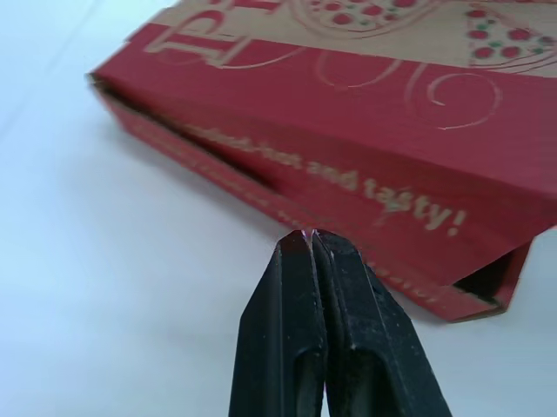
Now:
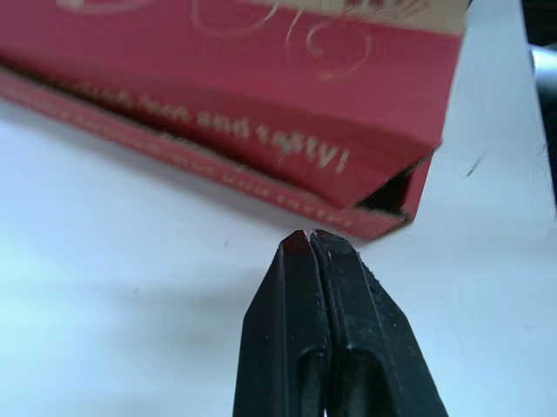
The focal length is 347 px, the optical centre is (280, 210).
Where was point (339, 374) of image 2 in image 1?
on the gripper
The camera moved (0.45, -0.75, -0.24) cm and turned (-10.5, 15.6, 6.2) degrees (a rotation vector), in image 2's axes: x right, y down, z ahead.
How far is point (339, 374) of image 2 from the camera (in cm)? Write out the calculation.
Match in image 1: it moves with the camera, so can't triangulate
Depth ≈ 5.9 cm
